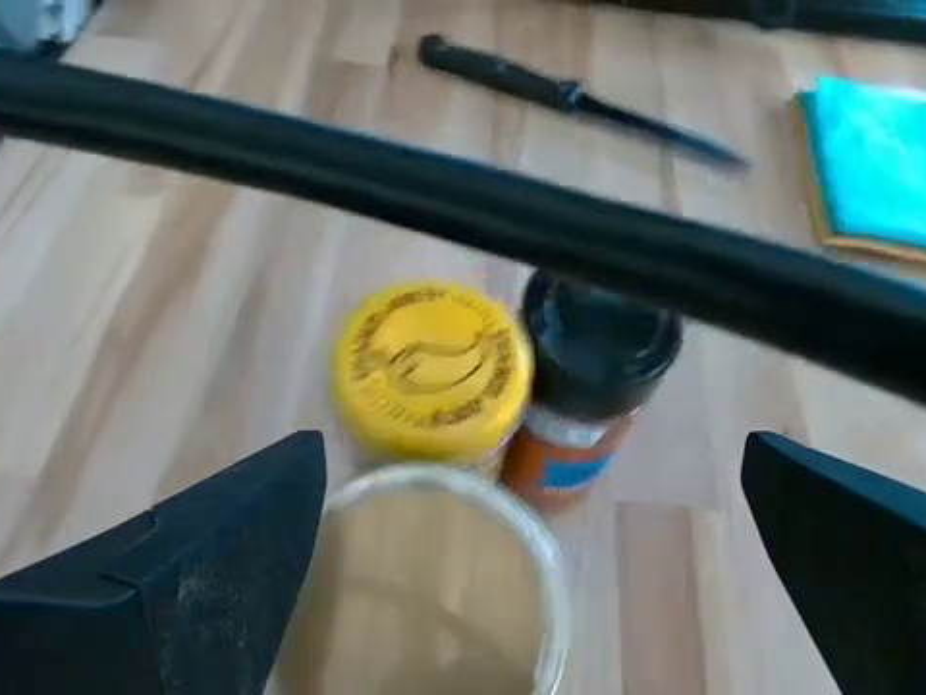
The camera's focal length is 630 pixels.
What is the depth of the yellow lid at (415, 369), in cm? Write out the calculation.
Real span ≈ 4.7 cm
Edges: (333, 365), (532, 375)
Span in pixels = √((532 − 333)² + (375 − 365)²) = 199 px
Depth = focal length × real span ÷ span in pixels = 630 × 4.7 ÷ 199 = 14.9 cm
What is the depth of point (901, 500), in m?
0.076
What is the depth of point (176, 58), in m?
0.375
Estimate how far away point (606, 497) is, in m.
0.249
